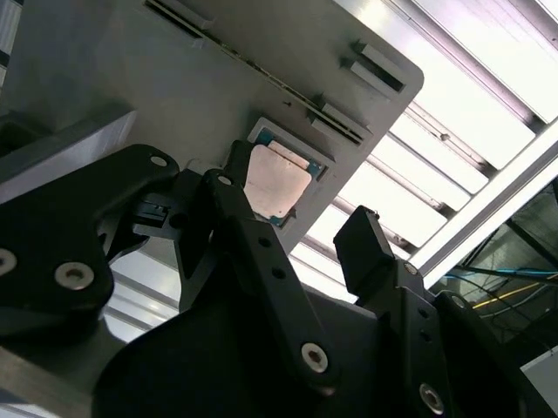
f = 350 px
The depth of pixel (x=445, y=268) minus the depth of pixel (x=112, y=246) comes out to 0.18 m.
Measured in 3D, the distance from the cpu at pixel (x=277, y=182) to pixel (x=511, y=384) is 0.16 m.
From where the picture was taken, pixel (x=74, y=300) is about 0.06 m away.
Between the cpu at pixel (x=277, y=182) and pixel (x=426, y=393), the object deeper in the scene is the cpu at pixel (x=277, y=182).
distance from pixel (x=445, y=268) to pixel (x=112, y=246) is roughly 0.26 m
The z-distance from the camera to pixel (x=511, y=384) is 0.08 m.
